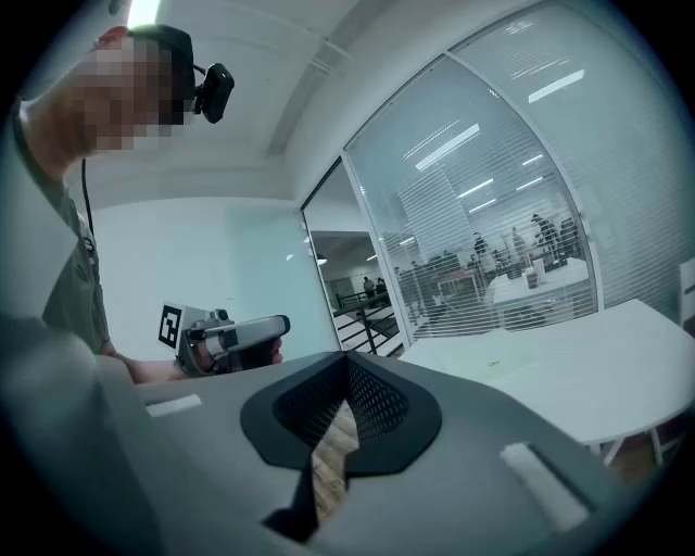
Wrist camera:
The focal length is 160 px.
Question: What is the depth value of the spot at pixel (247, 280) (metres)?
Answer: roughly 1.36 m

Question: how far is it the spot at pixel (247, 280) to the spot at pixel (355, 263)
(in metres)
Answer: roughly 2.44 m

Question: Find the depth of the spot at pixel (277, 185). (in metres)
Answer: roughly 1.84 m

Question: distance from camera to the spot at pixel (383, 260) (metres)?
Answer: roughly 1.07 m

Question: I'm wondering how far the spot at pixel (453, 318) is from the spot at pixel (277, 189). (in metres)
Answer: roughly 2.21 m

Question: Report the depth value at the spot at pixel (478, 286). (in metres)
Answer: roughly 0.68 m

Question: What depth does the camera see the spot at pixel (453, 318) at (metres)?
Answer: roughly 0.79 m

